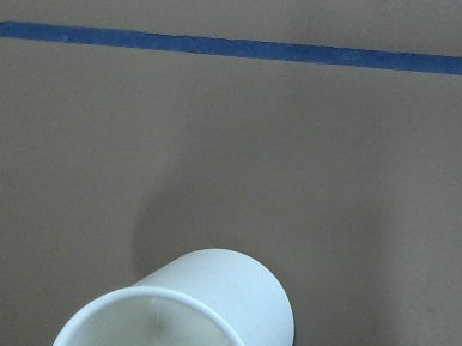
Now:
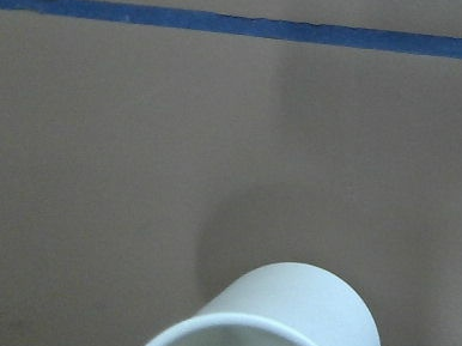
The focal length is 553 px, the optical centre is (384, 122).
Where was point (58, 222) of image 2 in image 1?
[9, 220]
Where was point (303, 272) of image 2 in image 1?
[221, 255]
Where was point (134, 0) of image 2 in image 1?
[71, 22]
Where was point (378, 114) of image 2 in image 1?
[288, 116]
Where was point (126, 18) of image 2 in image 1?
[64, 38]
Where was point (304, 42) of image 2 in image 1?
[222, 55]
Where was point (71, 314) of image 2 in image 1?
[23, 301]
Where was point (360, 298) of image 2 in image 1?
[275, 278]
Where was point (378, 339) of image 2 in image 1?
[291, 312]
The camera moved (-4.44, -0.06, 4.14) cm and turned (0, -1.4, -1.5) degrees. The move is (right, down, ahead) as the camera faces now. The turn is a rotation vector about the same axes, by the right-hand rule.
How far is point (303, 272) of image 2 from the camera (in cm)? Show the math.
Match in image 1: (221, 255)
Lens distortion: small
Corrected for the turn = (221, 255) rotated by (0, 1.4, 1.5) degrees = (232, 250)
Shift in x = 232 − 303 = -71 px
Pixels from centre = 232 − 384 = -152 px
Depth = (focal length × move right − pixels from centre × move ahead) ÷ shift = (553 × (-4.44) − (-152) × 4.14) ÷ (-71) = (-2455.32 − (-629.28)) ÷ (-71) = -1826.04 ÷ (-71) = 25.7 cm
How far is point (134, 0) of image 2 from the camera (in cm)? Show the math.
Match in image 1: (71, 22)
Lens distortion: small
Corrected for the turn = (71, 22) rotated by (0, 1.4, 1.5) degrees = (91, 15)
Shift in x = 91 − 134 = -43 px
Pixels from centre = 91 − 384 = -293 px
Depth = (focal length × move right − pixels from centre × move ahead) ÷ shift = (553 × (-4.44) − (-293) × 4.14) ÷ (-43) = (-2455.32 − (-1213.02)) ÷ (-43) = -1242.3 ÷ (-43) = 28.9 cm
